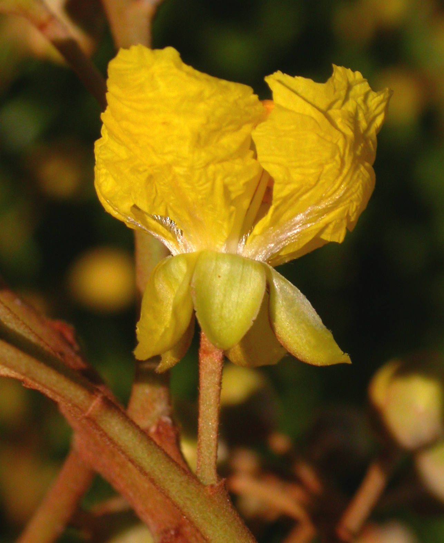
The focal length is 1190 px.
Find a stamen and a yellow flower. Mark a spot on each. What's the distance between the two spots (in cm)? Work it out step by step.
Stamen: at (257, 205), depth ≈ 8.9 cm
Yellow flower: at (234, 198), depth ≈ 8.7 cm
Gap in the image plane ≈ 0.2 cm
Depth gap = 8.9 - 8.7 = 0.2 cm
Distance = √(gap in the image plane² + depth gap²) = √(0.2² + 0.2²) = 0.3 cm
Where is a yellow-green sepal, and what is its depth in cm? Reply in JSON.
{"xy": [165, 305], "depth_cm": 8.6}
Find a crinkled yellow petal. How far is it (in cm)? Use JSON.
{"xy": [176, 149], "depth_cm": 8.4}
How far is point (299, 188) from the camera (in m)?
0.087
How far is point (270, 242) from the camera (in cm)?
9.0
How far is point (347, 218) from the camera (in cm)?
9.0
